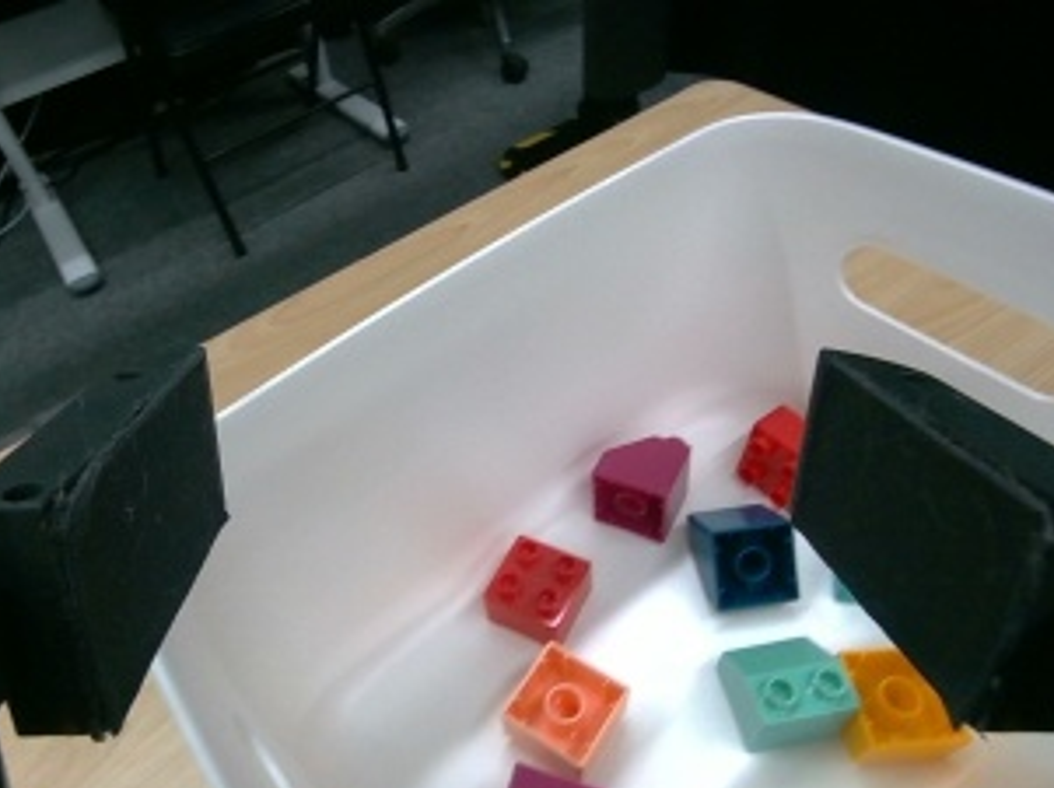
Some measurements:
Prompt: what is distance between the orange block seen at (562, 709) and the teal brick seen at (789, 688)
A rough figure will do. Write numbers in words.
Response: Seven centimetres

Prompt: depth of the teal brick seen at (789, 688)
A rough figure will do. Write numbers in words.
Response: Twenty-four centimetres

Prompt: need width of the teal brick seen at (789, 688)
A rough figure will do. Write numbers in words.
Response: Four centimetres

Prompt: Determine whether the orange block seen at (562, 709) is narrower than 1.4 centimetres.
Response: No

